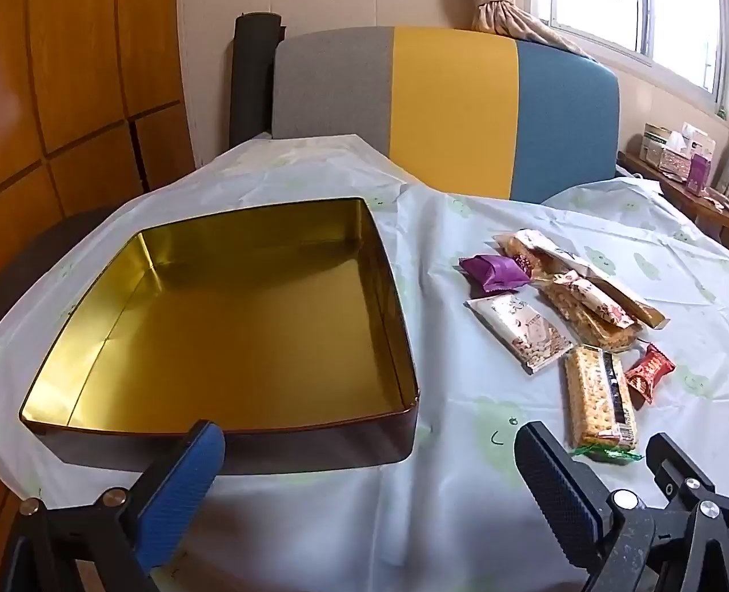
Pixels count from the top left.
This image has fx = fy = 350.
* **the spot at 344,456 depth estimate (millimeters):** 173
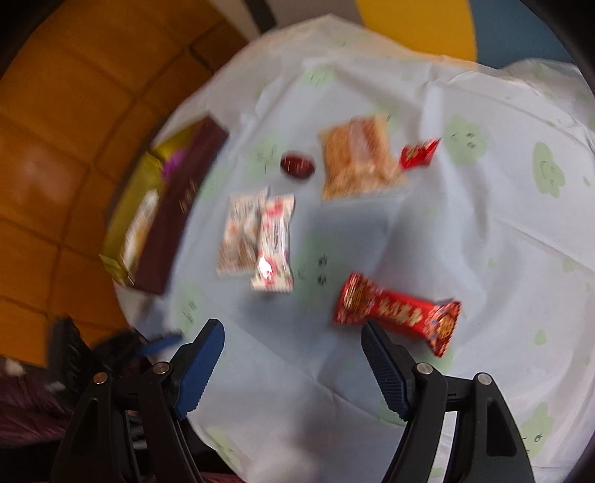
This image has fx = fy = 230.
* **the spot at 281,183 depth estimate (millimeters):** 198
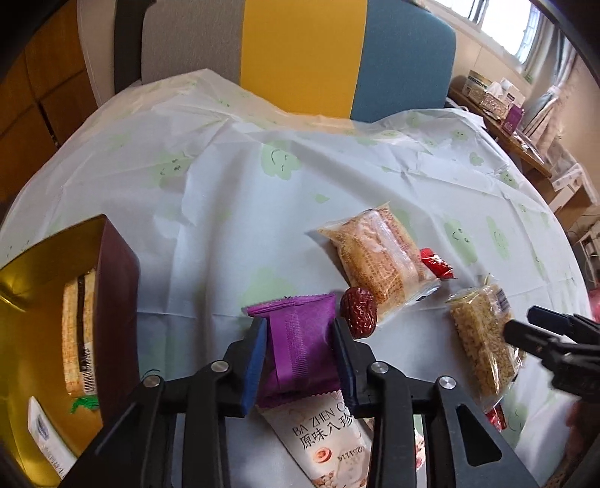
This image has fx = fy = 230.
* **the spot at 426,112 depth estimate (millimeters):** 571
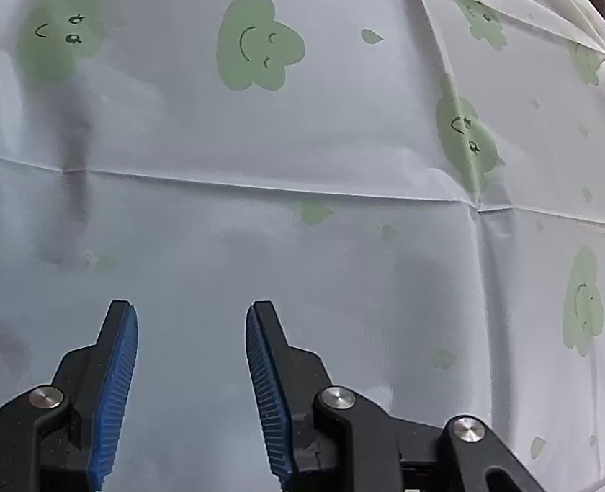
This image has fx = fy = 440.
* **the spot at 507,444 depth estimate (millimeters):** 176
